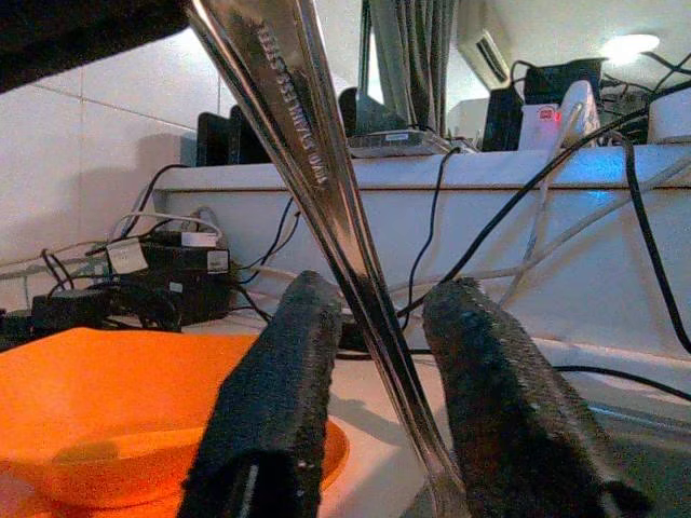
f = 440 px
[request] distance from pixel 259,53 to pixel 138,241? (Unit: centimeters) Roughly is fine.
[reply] Estimated: 61 cm.
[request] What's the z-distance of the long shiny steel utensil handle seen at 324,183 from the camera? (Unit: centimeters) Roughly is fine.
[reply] It's about 8 cm away.
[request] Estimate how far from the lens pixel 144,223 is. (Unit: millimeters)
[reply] It's 776 mm away.
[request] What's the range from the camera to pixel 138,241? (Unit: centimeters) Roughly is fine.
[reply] Somewhere near 62 cm.
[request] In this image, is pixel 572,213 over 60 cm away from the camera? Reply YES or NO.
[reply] NO.
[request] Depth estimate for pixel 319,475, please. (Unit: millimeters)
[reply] Around 63 mm.
